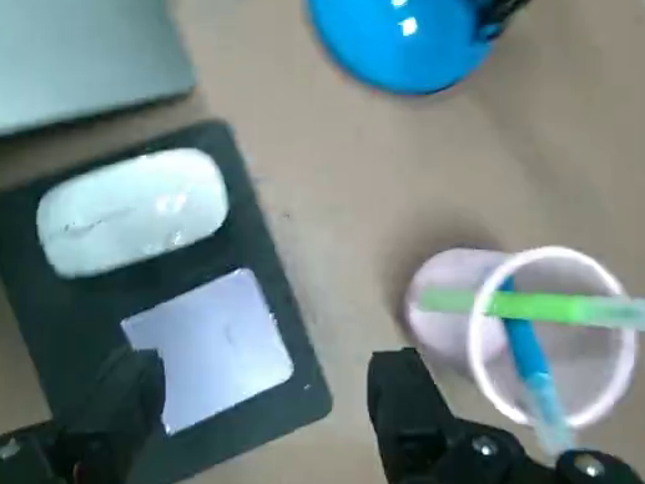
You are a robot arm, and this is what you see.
Question: longest dimension the white oval mouse near (134, 212)
Round it.
Answer: 11 cm

Question: What's the minimum gripper opening that fits around the white oval mouse near (134, 212)? Round it.
Answer: 6 cm

Question: From the camera, how far is the closed grey laptop near (20, 18)? Round it.
Answer: 23 cm

Question: What's the camera's distance to the pale lilac flat phone near (215, 348)? Round it.
Answer: 29 cm

